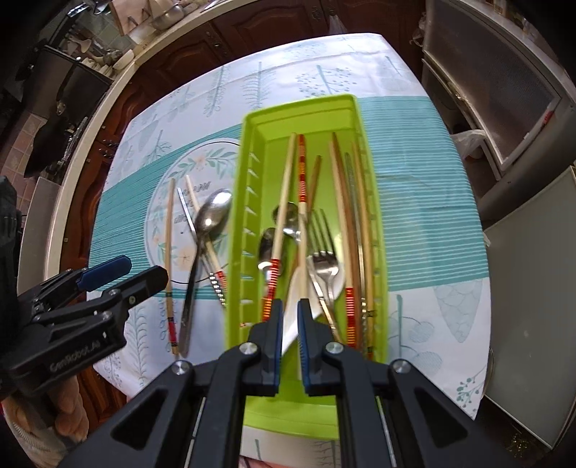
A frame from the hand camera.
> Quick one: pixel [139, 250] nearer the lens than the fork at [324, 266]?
nope
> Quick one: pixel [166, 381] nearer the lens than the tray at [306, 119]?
yep
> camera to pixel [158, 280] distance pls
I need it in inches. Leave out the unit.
6.1
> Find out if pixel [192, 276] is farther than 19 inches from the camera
nope
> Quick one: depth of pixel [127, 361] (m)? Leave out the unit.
0.252
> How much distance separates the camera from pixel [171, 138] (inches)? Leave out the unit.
12.6
